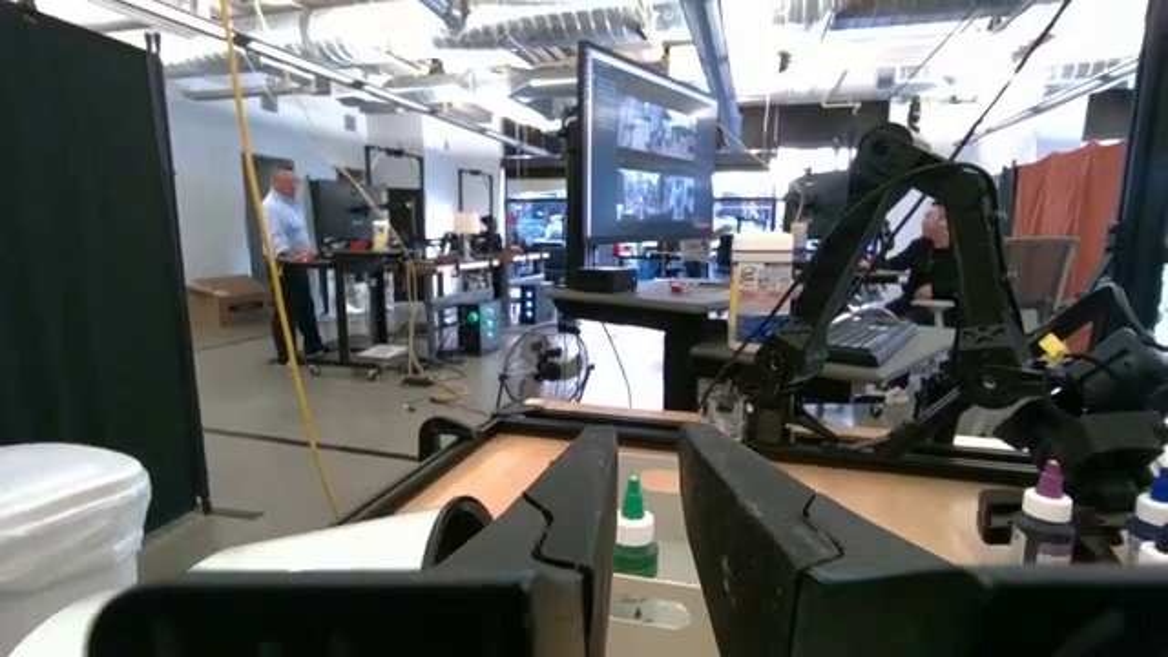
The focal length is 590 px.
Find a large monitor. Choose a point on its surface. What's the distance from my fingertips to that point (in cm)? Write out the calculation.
Where the fingertips would meet: pixel (643, 438), depth ≈ 11.0 cm
Large monitor: pixel (646, 115), depth ≈ 138.0 cm
Ahead = object depth - fingertip depth = 138.0 - 11.0 = 127.0 cm
Right of the fingertips ≈ 12.6 cm
Down from the fingertips ≈ -53.1 cm
Straight-line distance = sqrt(ahead^2 + right^2 + down^2) = sqrt(127.0^2 + 12.6^2 + (-53.1)^2) = 138.2 cm
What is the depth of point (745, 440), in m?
0.75
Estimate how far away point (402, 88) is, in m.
4.89
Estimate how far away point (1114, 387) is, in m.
0.49
